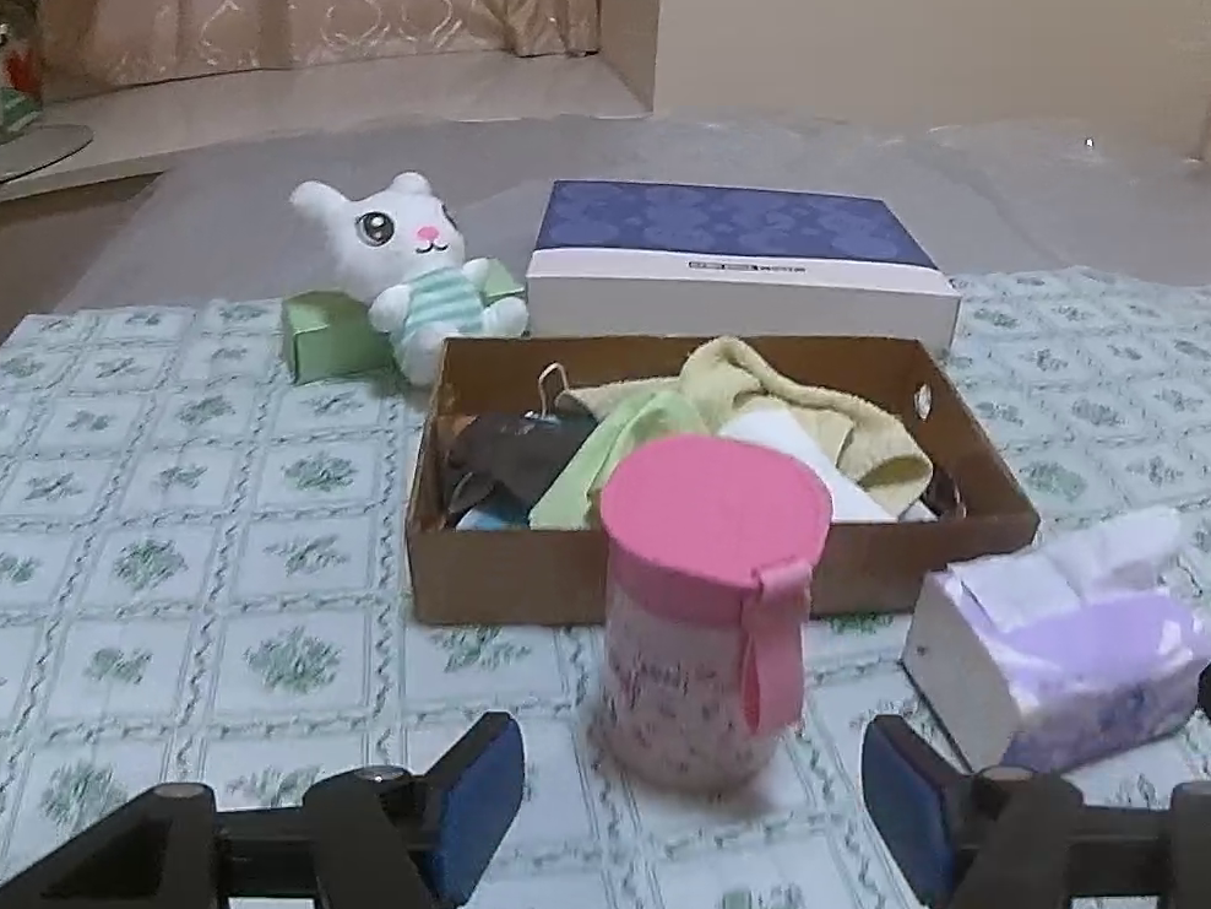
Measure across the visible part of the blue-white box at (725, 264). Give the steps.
Physical size ≈ 35.2 cm
Edge pixels: (532, 256), (942, 274)
Size in pixels = √((942 − 532)² + (274 − 256)²) = 410 px
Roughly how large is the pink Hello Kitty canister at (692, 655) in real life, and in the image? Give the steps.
Physical size ≈ 15.7 cm
Edge pixels: (672, 788), (726, 440)
Size in pixels = √((726 − 672)² + (788 − 440)²) = 352 px
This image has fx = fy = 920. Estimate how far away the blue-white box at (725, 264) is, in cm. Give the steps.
Depth = focal length × physical size ÷ size in pixels = 920 × 35.2 ÷ 410 = 79.0 cm
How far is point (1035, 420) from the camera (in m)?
0.68
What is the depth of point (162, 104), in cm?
157.6
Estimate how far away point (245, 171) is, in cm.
108.4
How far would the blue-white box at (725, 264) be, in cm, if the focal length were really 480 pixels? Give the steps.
Depth = focal length × physical size ÷ size in pixels = 480 × 35.2 ÷ 410 = 41.2 cm
